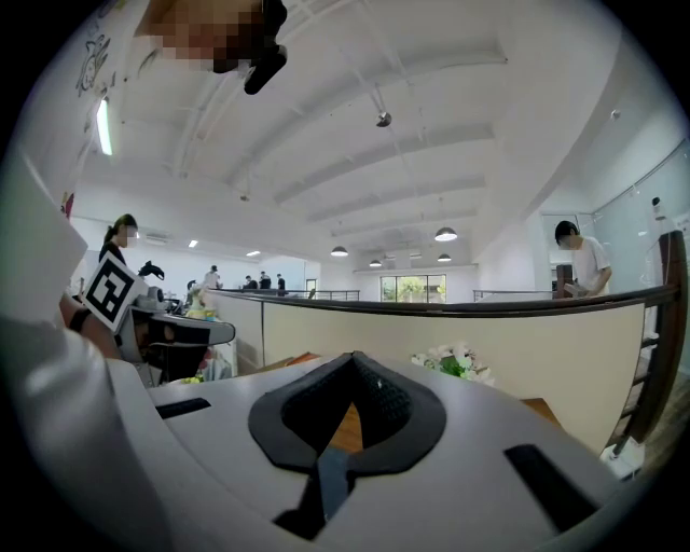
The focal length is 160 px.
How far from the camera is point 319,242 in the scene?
5.342 meters

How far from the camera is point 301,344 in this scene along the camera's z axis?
67.9 cm

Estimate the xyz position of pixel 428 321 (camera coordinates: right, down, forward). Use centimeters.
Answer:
(22.0, 14.8, 44.9)

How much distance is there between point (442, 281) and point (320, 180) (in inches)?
187.75

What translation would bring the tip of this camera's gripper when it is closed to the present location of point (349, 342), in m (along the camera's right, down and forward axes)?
(-0.011, 0.203, 0.458)

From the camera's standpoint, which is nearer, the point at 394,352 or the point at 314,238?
the point at 394,352

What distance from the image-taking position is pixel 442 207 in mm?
3932

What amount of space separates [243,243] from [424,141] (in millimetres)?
4742

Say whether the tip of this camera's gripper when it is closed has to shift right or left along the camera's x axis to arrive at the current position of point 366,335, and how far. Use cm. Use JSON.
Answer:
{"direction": "right", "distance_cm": 4.6}

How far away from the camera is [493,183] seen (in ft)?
8.226

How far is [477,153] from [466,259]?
3503 mm

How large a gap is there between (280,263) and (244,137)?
390.2 centimetres

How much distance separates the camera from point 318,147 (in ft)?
8.133

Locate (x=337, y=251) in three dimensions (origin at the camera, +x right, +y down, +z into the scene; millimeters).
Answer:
(-489, -604, 4687)

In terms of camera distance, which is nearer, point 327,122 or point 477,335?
point 477,335

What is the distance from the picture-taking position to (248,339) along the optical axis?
0.929 metres

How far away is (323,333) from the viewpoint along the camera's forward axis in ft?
2.049

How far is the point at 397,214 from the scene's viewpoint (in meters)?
4.490

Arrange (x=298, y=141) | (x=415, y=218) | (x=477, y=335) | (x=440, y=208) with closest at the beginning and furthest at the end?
(x=477, y=335)
(x=298, y=141)
(x=440, y=208)
(x=415, y=218)

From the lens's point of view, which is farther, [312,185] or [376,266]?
[376,266]

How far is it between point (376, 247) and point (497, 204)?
13.904ft

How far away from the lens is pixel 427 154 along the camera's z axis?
2554mm

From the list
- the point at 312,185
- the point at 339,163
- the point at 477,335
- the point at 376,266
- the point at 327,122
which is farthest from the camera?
the point at 376,266

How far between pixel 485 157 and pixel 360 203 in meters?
3.146

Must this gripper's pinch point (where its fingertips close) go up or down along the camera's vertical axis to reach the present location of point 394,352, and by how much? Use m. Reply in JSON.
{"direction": "down", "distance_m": 0.204}

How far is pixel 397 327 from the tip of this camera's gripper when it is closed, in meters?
0.429

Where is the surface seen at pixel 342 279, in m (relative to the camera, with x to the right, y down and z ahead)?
(-0.441, 0.264, 5.710)
